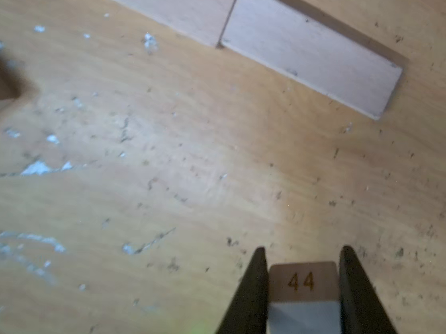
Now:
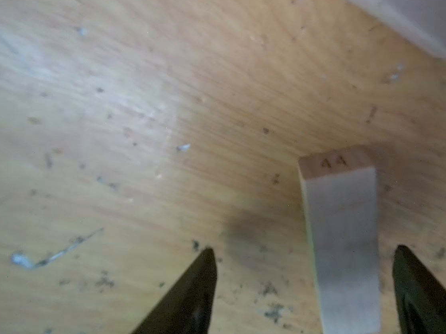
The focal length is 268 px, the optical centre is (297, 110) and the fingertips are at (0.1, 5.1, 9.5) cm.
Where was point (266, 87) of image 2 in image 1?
[270, 139]
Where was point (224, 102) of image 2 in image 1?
[246, 149]
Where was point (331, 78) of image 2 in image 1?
[309, 132]
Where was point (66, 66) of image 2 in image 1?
[165, 132]
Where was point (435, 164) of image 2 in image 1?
[384, 184]
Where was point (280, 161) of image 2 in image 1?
[281, 184]
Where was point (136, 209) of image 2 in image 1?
[195, 216]
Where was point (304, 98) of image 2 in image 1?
[293, 144]
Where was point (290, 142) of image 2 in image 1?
[286, 171]
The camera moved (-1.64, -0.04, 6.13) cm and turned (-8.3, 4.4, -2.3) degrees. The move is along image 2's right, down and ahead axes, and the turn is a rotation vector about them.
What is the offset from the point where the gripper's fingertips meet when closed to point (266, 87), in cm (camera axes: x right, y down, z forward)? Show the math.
Same point in image 1: (270, 139)
Lens distortion: small
Without the rotation = (270, 139) rotated by (8.3, -4.4, 2.3) degrees = (249, 99)
Disparity in x = 249 − 266 = -17 px
Pixels from centre = 249 − 297 = -48 px
Depth = (focal length × move right − pixels from centre × move ahead) / disparity = (268 × (-1.64) − (-48) × 6.13) / (-17) = (-439.52 − (-294.24)) / (-17) = -145.28 / (-17) = 8.5 cm
Right of the camera = (x − centre x) × depth / focal length = (266 − 297) × 8.5 / 268 = -1.0 cm
Down from the camera = (y − centre y) × depth / focal length = (87 − 110) × 8.5 / 268 = -0.7 cm
From the fingertips = (right, down, depth) − fingertips = (-1.0, -0.7, 8.5) − (0.1, 5.1, 9.5) = (-1.1, -5.8, -1.0) cm
Between the fingers? no
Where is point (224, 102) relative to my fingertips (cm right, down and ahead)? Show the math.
Same point in image 1: (246, 149)
Lens distortion: small
Without the rotation = (246, 149) rotated by (8.3, -4.4, 2.3) degrees = (224, 108)
Disparity in y = 108 − 102 = 6 px, too small to triangulate
Depth ≈ 8.5 cm
Right of the camera = (x − centre x) × depth / focal length = (224 − 297) × 8.5 / 268 = -2.3 cm
Down from the camera = (y − centre y) × depth / focal length = (102 − 110) × 8.5 / 268 = -0.3 cm
From the fingertips = (right, down, depth) − fingertips = (-2.3, -0.3, 8.5) − (0.1, 5.1, 9.5) = (-2.4, -5.4, -1.0) cm
Between the fingers? no
